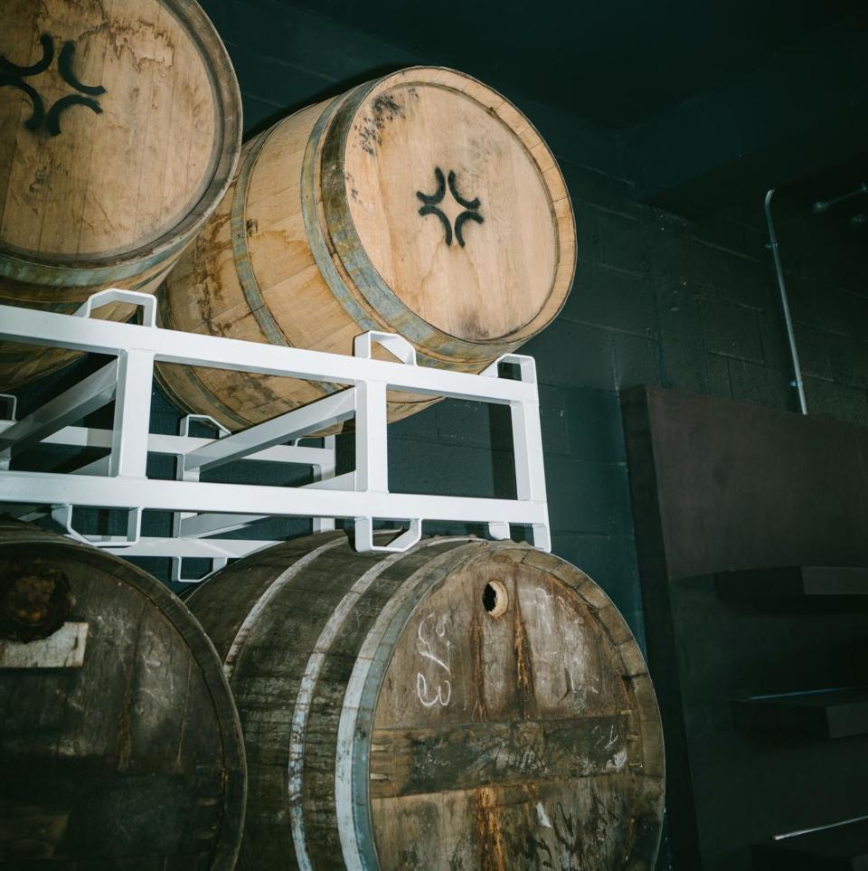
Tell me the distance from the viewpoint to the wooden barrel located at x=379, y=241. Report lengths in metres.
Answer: about 2.572 m
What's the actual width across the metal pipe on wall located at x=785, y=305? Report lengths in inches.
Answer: about 1.1 in
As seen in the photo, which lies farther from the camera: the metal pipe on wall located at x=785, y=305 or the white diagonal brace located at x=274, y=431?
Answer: the metal pipe on wall
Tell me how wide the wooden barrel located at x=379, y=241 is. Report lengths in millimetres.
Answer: about 641 mm
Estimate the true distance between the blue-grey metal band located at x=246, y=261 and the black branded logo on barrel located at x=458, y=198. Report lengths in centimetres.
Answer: about 46.0 cm
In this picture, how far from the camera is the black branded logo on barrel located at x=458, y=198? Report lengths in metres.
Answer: about 2.728 m
